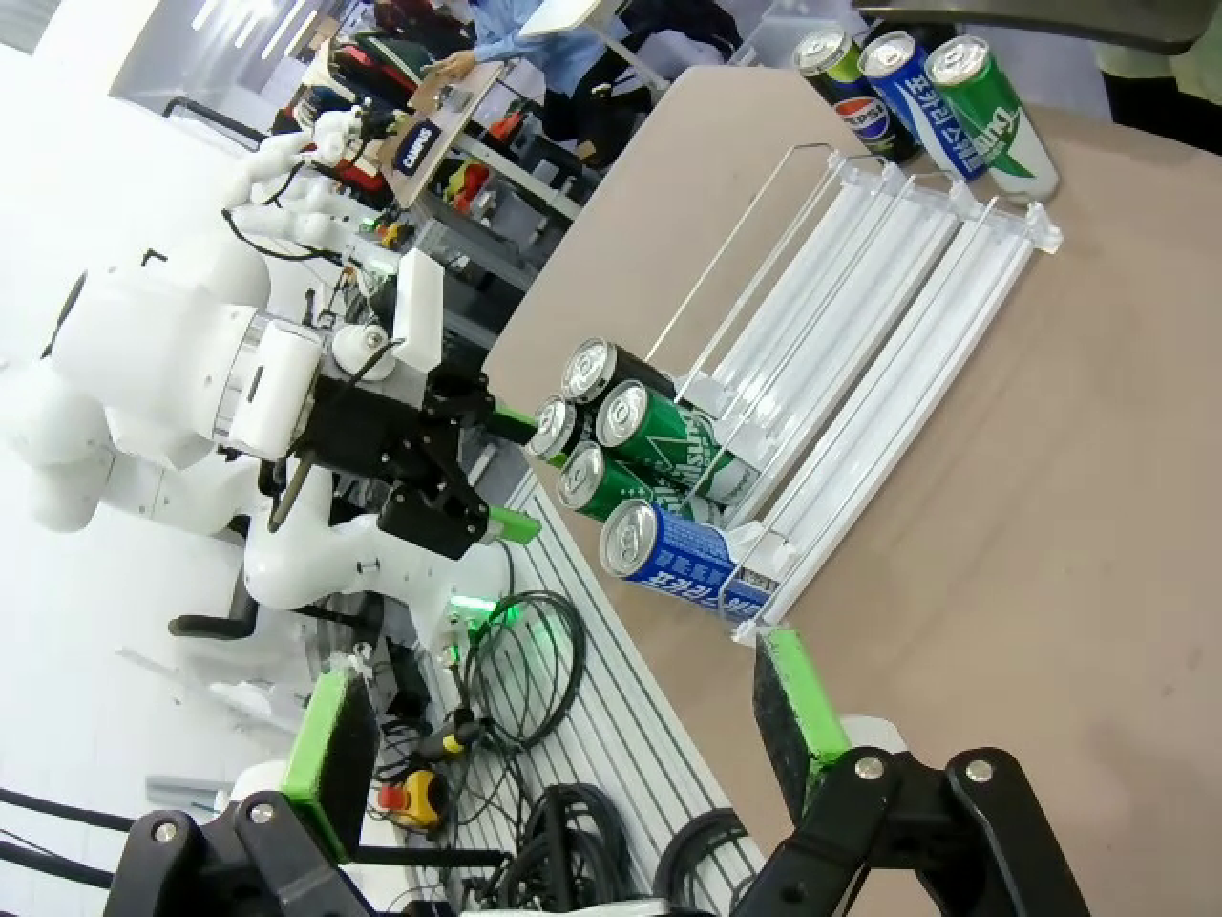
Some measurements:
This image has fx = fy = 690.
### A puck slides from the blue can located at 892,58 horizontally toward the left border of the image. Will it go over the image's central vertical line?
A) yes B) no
A

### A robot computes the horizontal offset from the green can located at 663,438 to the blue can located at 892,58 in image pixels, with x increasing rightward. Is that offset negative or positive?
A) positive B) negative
A

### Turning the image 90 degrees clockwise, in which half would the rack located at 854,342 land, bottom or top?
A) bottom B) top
A

